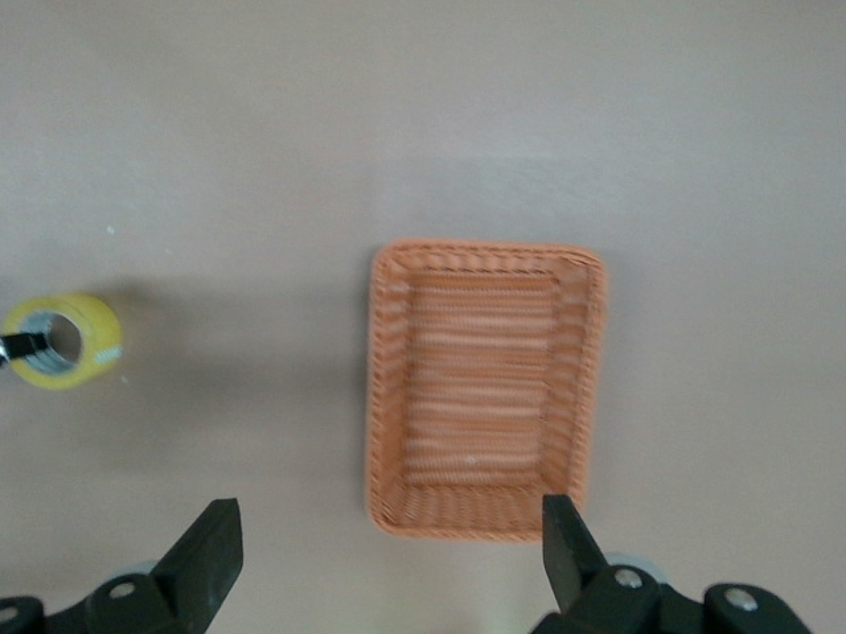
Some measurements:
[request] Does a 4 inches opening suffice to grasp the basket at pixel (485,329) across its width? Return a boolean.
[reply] false
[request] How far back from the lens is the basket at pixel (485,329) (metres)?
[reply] 0.594 metres
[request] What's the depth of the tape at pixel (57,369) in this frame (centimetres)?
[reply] 57.5 centimetres
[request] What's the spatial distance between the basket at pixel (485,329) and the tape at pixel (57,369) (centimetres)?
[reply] 49.0 centimetres
